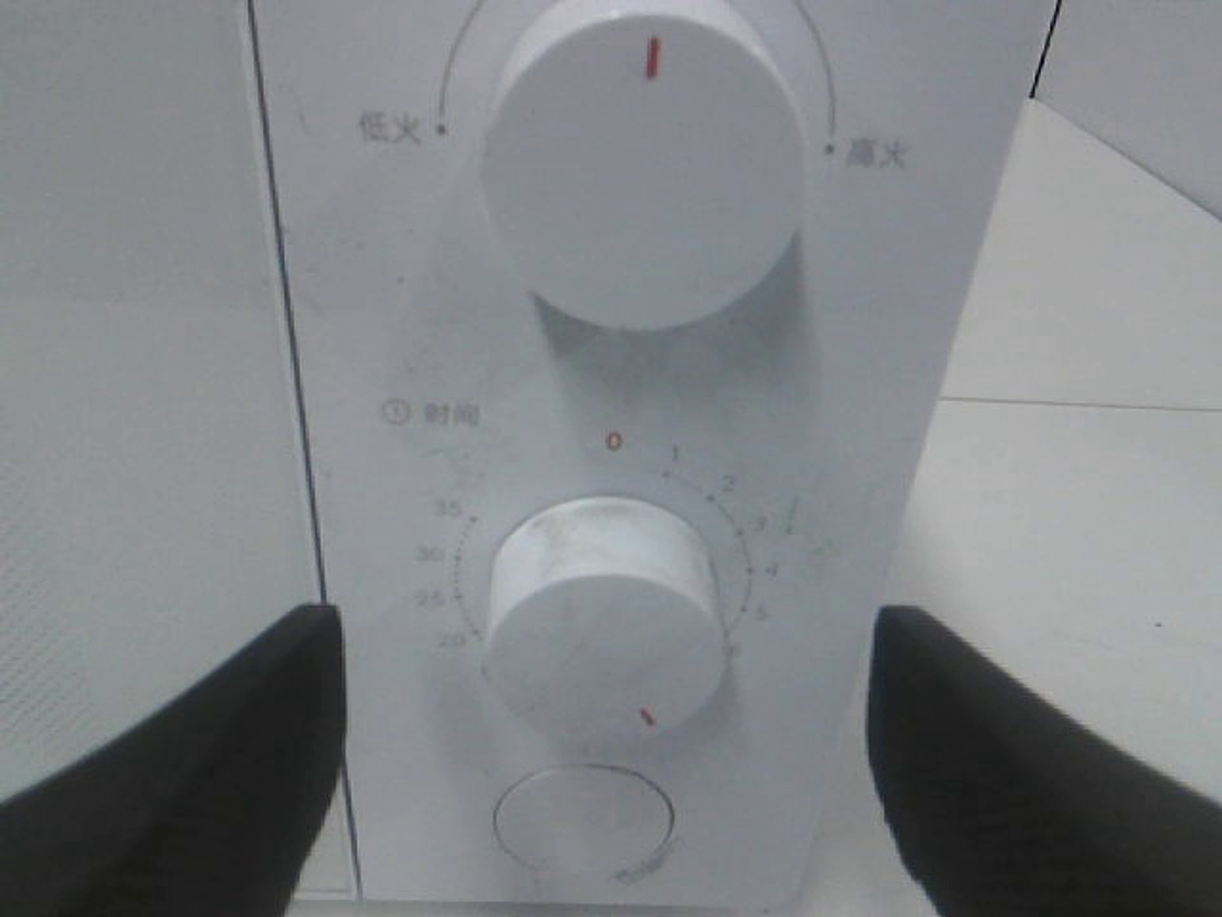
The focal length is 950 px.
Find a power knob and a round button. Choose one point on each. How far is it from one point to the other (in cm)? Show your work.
Power knob: pixel (648, 165), depth ≈ 10.6 cm
Round button: pixel (583, 822), depth ≈ 19.0 cm
Offset across the image ≈ 10.8 cm
Depth offset = 19.0 - 10.6 = 8.4 cm
Total distance = √(offset across the image² + depth offset²) = √(10.8² + 8.4²) = 13.7 cm
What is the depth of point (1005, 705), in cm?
9.3
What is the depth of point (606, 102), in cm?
10.2
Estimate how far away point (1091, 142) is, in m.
0.834
